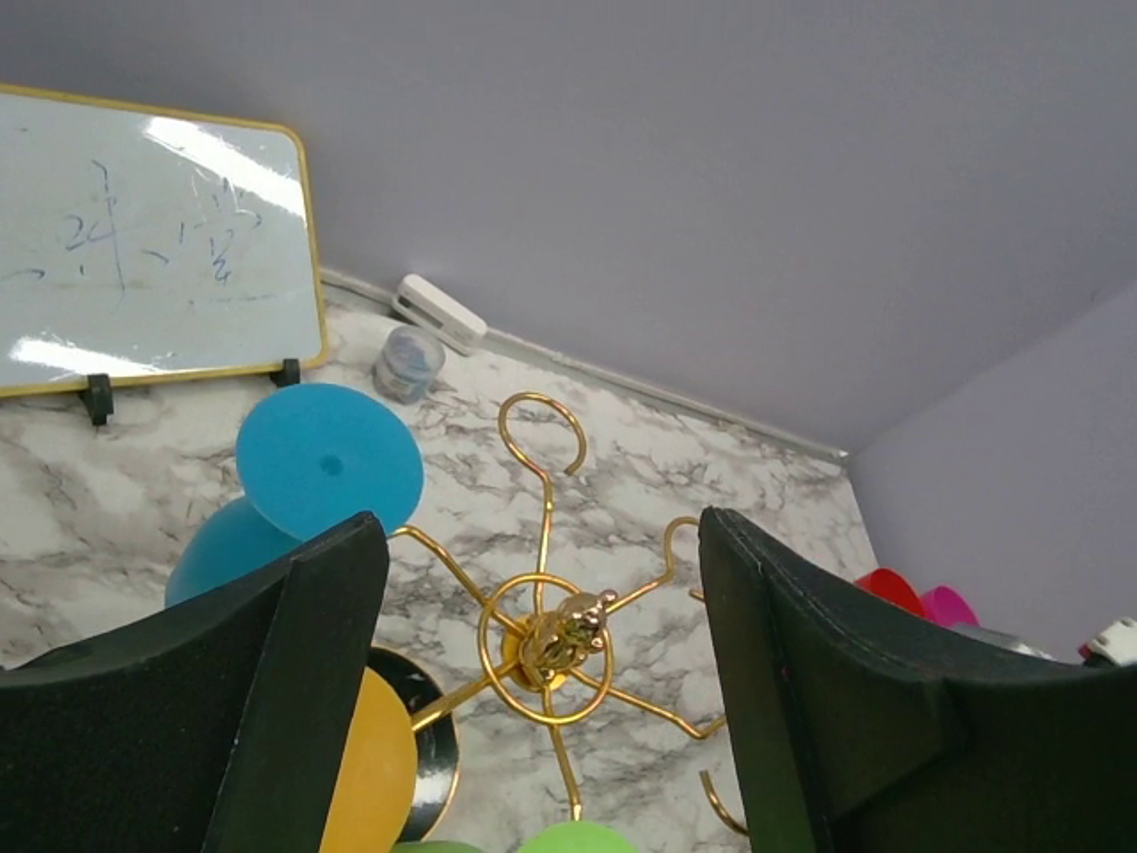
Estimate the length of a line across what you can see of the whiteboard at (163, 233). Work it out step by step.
True size ≈ 20.8 cm
Edge pixels: (163, 112), (163, 379)
Apparent size = 379 - 112 = 267 px
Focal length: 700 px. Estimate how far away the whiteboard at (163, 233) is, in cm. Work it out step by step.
Depth = focal length · true size / apparent size = 700 · 20.8 / 267 = 54.5 cm
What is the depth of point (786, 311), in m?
0.852
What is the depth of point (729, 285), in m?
0.807
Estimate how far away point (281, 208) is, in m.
0.605
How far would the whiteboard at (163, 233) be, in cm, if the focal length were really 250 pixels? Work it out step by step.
Depth = focal length · true size / apparent size = 250 · 20.8 / 267 = 19.5 cm
